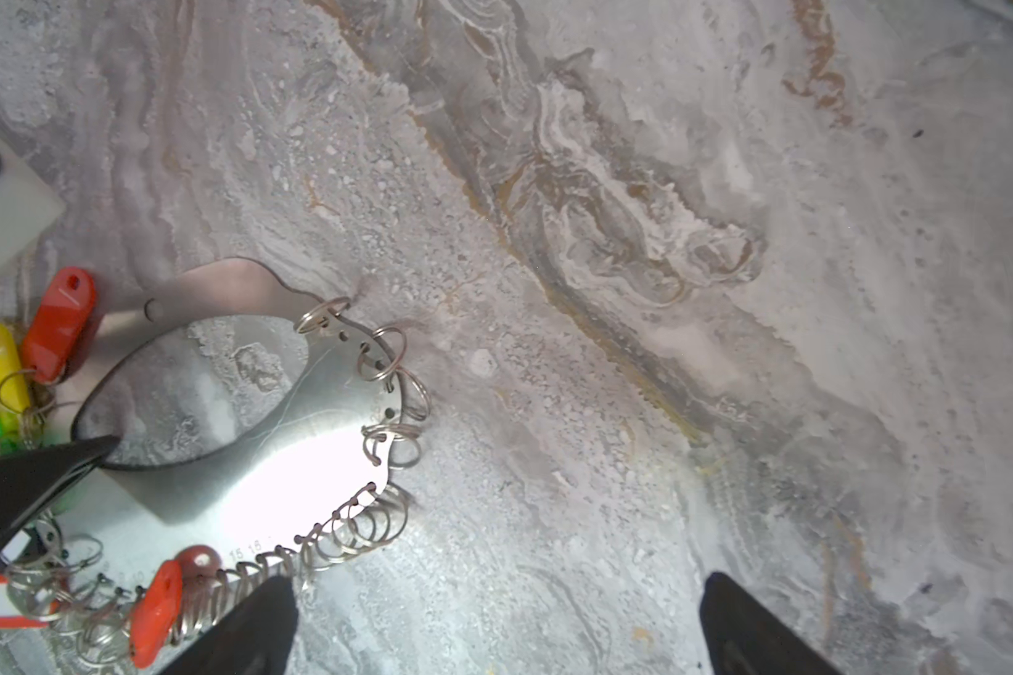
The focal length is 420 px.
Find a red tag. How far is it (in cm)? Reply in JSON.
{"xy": [68, 301], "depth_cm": 17.4}
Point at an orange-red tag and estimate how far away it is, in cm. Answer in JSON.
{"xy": [155, 612], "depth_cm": 17.4}
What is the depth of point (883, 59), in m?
0.146
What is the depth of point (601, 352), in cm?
16.1
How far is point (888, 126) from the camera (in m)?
0.147
